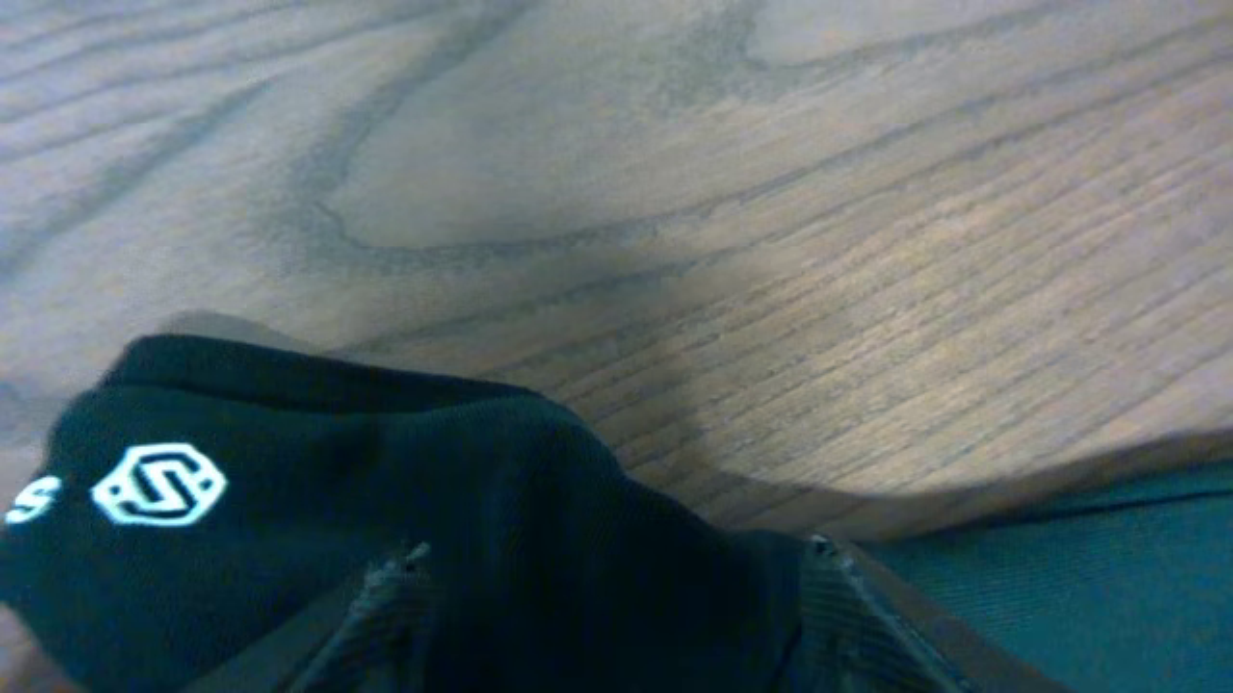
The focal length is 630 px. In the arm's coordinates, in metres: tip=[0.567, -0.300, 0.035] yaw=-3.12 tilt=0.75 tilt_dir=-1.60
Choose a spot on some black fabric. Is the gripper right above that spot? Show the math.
Black fabric: pixel (374, 459)
Going straight down, the gripper lands at: (611, 564)
Error right in the image ≈ -0.044 m
Error up in the image ≈ 0.018 m
Image right, in the arm's axes = (cos(yaw), sin(yaw)) = (cos(-3.12), sin(-3.12)) = (-1.000, -0.022)
Image up, in the arm's axes = (-sin(yaw), cos(yaw)) = (0.022, -1.000)
Move = error right × image right + error up × image up = -0.044 × (-1.000, -0.022) + 0.018 × (0.022, -1.000) = (0.044, -0.017) m
Target = tip + move = (0.567, -0.300) + (0.044, -0.017) = (0.611, -0.317) m
Distance to move = √(0.044² + (-0.017)²) = 0.047 m
Lined up (within 0.02 m)? 0.047 ≥ 0.02, so no
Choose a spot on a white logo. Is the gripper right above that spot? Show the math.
White logo: pixel (160, 489)
Going straight down, the gripper lands at: (611, 564)
Error right in the image ≈ -0.078 m
Error up in the image ≈ 0.012 m
Image right, in the arm's axes = (cos(yaw), sin(yaw)) = (cos(-3.12), sin(-3.12)) = (-1.000, -0.022)
Image up, in the arm's axes = (-sin(yaw), cos(yaw)) = (0.022, -1.000)
Move = error right × image right + error up × image up = -0.078 × (-1.000, -0.022) + 0.012 × (0.022, -1.000) = (0.078, -0.010) m
Target = tip + move = (0.567, -0.300) + (0.078, -0.010) = (0.645, -0.310) m
Distance to move = √(0.078² + (-0.010)²) = 0.079 m
Lined up (within 0.02 m)? 0.079 ≥ 0.02, so no
